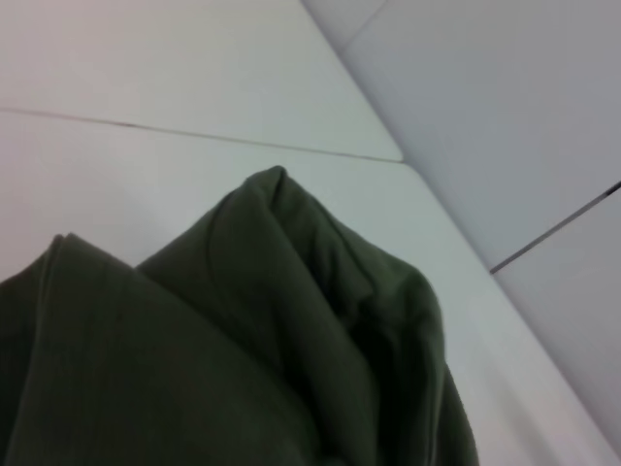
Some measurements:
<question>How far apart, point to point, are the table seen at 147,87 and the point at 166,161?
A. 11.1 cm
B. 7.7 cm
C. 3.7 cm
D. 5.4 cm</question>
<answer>B</answer>
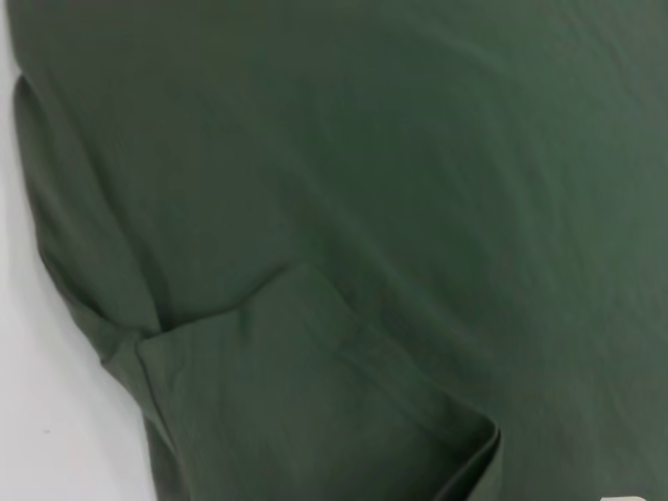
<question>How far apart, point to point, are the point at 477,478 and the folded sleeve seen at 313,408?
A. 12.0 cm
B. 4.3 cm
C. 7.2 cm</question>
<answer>C</answer>
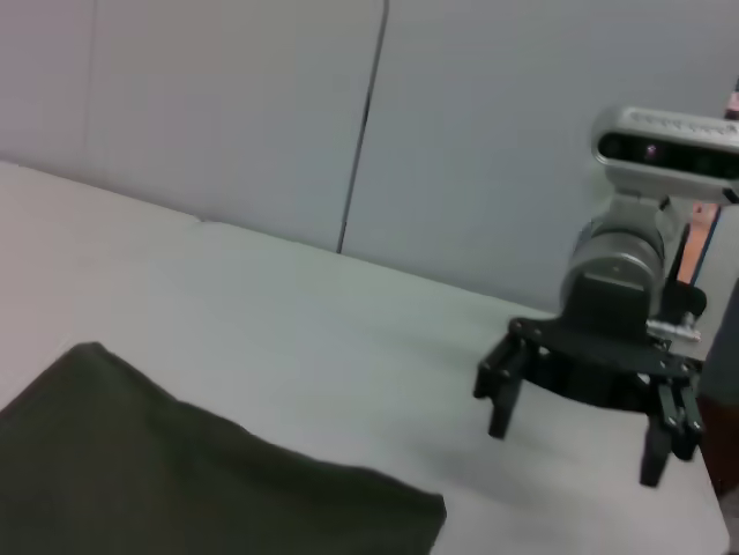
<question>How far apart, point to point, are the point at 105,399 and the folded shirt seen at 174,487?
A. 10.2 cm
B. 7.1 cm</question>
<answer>A</answer>
